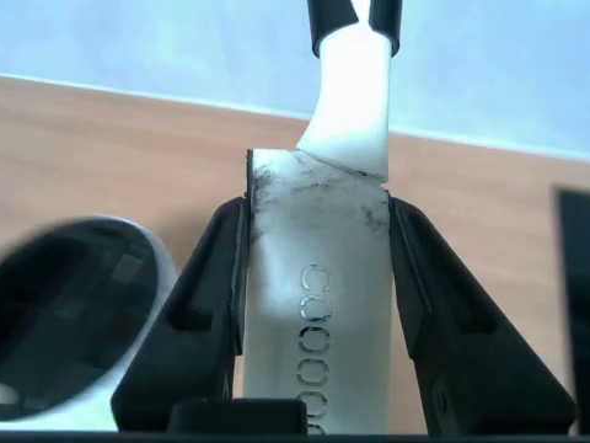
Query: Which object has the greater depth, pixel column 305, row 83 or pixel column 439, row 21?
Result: pixel column 305, row 83
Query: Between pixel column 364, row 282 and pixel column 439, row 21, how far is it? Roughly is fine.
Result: 50 cm
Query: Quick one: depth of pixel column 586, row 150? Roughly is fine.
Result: 57 cm
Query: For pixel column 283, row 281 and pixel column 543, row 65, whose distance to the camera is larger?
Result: pixel column 543, row 65
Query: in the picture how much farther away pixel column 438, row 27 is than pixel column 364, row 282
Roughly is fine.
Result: 39 cm
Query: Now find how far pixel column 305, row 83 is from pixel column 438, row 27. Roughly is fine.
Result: 21 cm
